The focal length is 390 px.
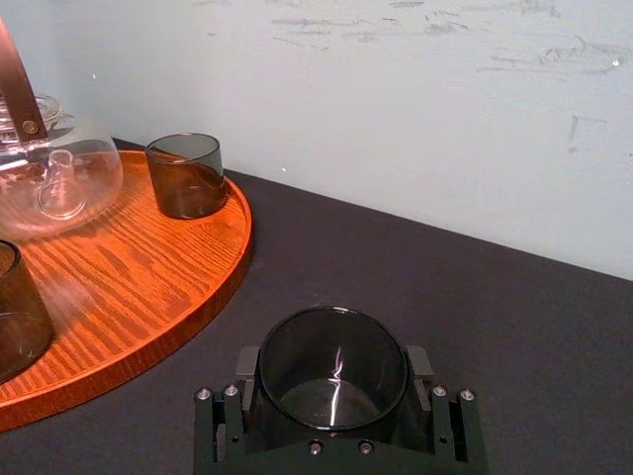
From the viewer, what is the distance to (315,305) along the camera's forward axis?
0.916ft

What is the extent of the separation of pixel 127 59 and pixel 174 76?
7.6cm

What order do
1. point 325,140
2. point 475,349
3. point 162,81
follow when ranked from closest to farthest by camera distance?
point 475,349 → point 325,140 → point 162,81

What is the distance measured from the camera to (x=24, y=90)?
10.71 inches

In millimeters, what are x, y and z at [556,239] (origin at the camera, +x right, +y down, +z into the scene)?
(203, -3, 330)

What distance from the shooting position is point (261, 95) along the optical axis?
40.2 centimetres

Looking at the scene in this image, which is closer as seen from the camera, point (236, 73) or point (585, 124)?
point (585, 124)

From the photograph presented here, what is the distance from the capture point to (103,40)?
1.539 ft

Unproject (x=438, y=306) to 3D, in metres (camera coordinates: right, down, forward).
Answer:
(0.087, 0.045, 0.281)

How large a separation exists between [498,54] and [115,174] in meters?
0.338

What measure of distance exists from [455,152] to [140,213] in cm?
29.4

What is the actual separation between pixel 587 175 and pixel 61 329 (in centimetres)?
39.1

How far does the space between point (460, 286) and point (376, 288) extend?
6.5cm

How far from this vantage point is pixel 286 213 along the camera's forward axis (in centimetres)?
38.5

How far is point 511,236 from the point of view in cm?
34.6

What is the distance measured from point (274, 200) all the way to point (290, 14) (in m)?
0.172

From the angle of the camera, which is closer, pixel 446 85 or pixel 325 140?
pixel 446 85

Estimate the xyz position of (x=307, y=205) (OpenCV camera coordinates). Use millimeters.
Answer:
(-12, -39, 397)

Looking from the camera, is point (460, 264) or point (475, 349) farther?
point (460, 264)

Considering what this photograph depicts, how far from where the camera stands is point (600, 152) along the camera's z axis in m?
0.285

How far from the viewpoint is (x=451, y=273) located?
0.312 metres

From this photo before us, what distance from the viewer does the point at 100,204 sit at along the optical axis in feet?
1.117

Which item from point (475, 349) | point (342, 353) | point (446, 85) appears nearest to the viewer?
point (342, 353)
